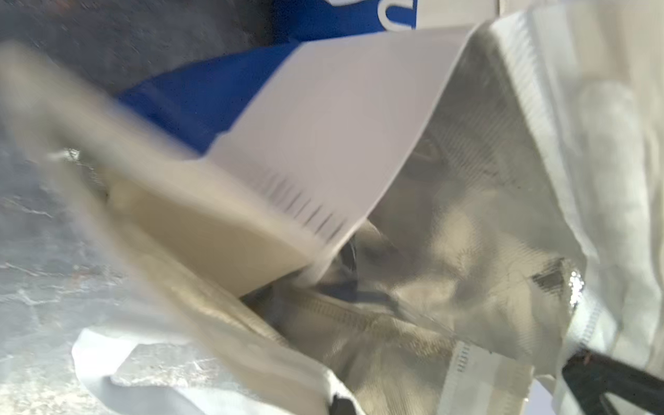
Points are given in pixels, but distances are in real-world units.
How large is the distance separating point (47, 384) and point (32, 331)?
0.130 ft

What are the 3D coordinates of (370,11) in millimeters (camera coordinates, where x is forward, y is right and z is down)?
(279, 29, -141)

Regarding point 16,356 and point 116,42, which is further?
point 116,42

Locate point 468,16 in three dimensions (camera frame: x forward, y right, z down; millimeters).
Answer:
(253, 93, -123)

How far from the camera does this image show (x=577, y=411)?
0.14 m

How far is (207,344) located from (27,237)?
24.7 centimetres

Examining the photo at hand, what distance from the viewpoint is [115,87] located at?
27.7 centimetres

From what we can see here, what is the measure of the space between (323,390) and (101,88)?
0.29 meters

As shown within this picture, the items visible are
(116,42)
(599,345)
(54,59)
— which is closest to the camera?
(599,345)

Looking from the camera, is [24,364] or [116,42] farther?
[116,42]

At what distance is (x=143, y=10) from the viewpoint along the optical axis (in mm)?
292

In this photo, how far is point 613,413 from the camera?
0.13 meters

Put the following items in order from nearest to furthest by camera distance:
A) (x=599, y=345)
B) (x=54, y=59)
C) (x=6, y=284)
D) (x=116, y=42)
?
(x=599, y=345) < (x=6, y=284) < (x=54, y=59) < (x=116, y=42)

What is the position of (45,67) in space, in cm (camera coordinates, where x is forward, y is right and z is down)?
(24.5, -20.3, -9.3)

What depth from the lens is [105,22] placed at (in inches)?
10.73

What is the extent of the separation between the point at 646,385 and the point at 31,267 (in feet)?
1.11

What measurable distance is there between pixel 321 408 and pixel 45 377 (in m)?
0.27

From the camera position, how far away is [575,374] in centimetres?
13.7

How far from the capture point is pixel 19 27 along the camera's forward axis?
235mm

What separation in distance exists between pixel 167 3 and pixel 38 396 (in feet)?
1.01

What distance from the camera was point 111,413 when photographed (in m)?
0.27

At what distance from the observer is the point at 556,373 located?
0.15 m
